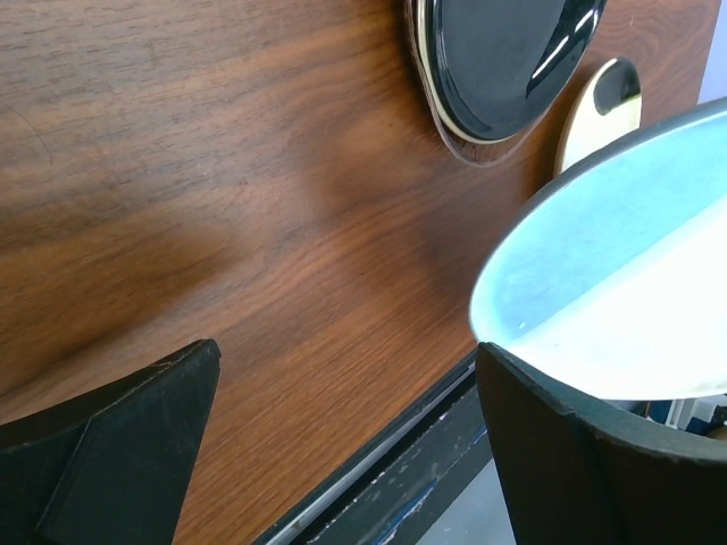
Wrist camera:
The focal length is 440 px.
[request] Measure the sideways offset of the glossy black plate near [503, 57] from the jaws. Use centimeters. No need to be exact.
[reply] right: 8
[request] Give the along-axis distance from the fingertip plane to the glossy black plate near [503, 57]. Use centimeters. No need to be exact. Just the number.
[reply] 16
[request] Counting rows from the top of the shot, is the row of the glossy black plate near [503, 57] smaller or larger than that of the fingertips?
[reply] smaller
